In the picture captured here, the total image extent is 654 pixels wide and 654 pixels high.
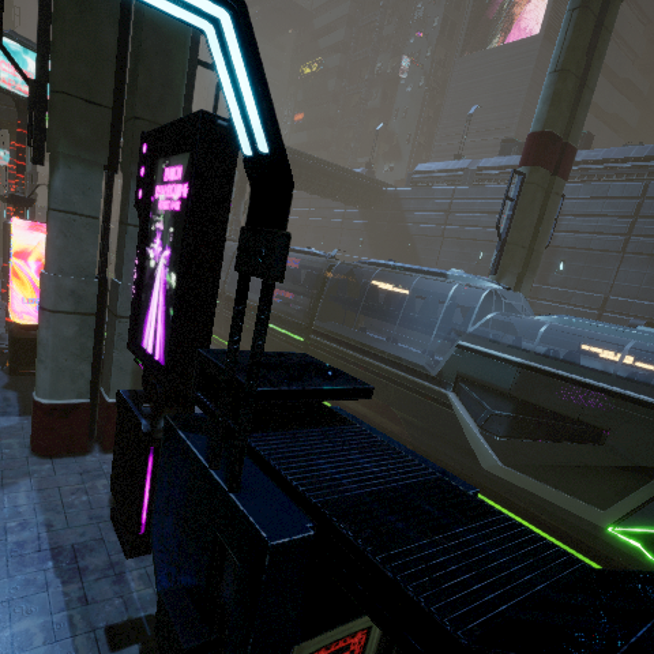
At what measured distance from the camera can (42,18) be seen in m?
6.99

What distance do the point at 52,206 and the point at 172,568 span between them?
6969 millimetres

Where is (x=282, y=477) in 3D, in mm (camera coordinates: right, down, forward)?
(-264, 884, 2457)

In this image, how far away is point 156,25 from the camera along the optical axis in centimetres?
775

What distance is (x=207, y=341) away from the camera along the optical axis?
5.39 metres

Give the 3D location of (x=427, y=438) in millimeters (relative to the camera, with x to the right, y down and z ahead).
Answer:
(3041, 3488, 13533)

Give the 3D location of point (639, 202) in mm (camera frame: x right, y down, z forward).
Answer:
(16383, -6405, 25420)

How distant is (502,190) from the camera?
3140cm

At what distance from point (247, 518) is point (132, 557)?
5221 millimetres

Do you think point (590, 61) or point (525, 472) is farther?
point (590, 61)

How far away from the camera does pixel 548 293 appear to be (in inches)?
1117

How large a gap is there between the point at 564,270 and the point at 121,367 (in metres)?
27.0

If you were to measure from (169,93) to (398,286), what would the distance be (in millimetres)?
8827

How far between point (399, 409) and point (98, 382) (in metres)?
8.97

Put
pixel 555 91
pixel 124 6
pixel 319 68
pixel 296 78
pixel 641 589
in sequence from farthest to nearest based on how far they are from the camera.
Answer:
pixel 296 78 > pixel 319 68 > pixel 555 91 > pixel 124 6 > pixel 641 589

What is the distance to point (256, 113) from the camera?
1986 mm

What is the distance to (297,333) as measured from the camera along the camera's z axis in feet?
60.3

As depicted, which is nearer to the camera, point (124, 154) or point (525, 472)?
point (124, 154)

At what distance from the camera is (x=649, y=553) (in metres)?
9.16

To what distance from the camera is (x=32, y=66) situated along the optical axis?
13.4 metres

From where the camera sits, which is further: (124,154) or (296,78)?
(296,78)

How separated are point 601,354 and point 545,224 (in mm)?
8265

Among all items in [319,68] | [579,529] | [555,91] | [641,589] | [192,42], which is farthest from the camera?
[319,68]
